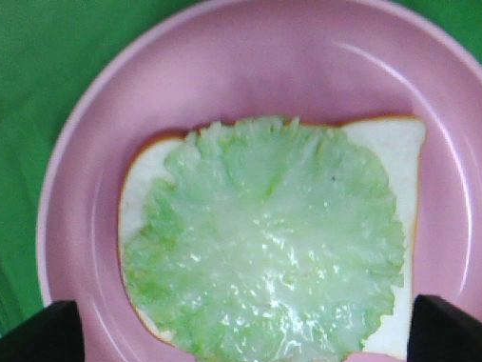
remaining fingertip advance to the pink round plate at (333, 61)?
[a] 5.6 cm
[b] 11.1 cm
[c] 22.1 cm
[b] 11.1 cm
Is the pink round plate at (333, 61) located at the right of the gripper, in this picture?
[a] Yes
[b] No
[a] Yes
